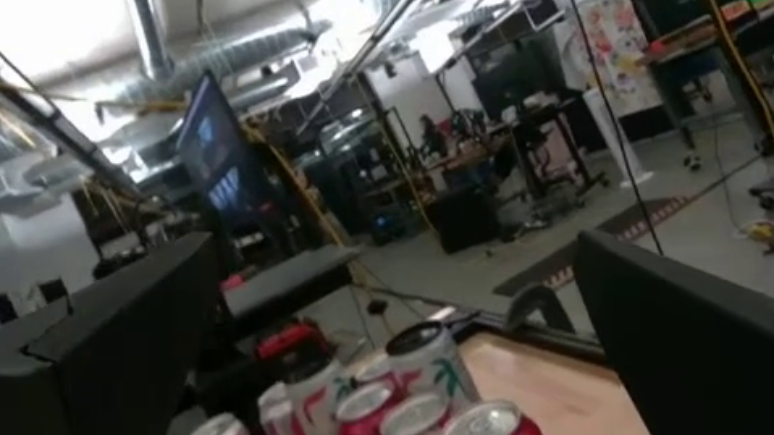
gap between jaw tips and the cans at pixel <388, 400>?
370 mm

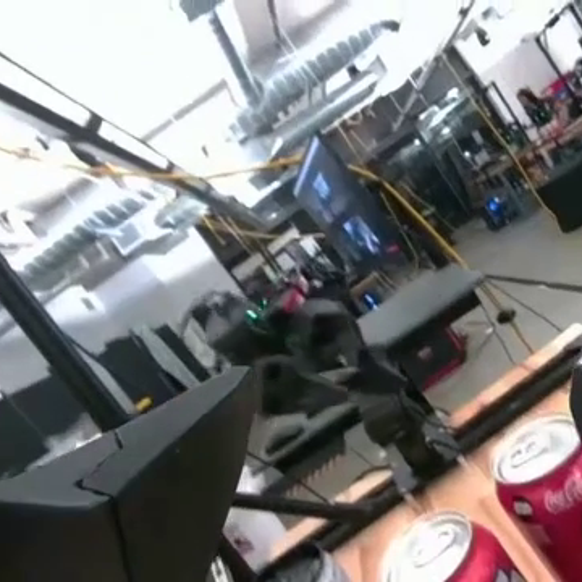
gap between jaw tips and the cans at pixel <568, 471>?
175 mm

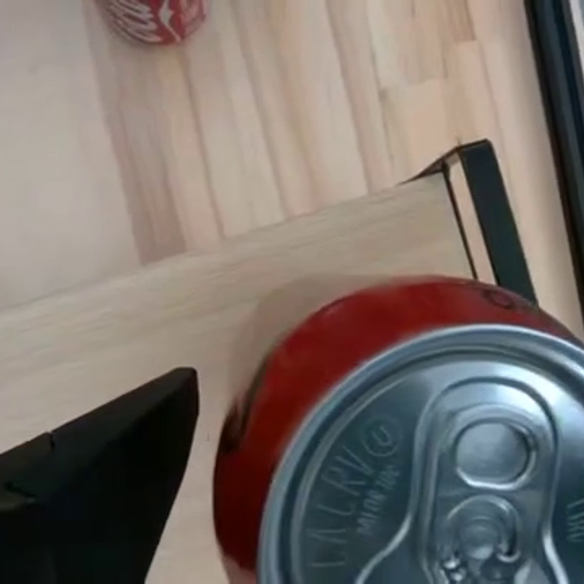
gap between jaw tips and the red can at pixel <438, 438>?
38 mm

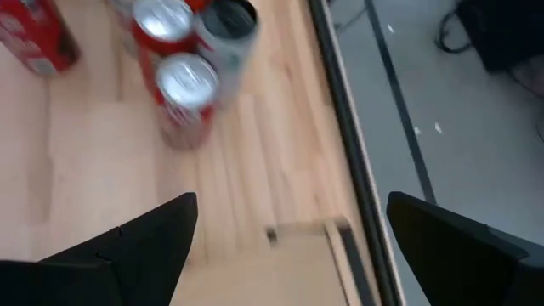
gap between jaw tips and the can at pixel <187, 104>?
179 mm

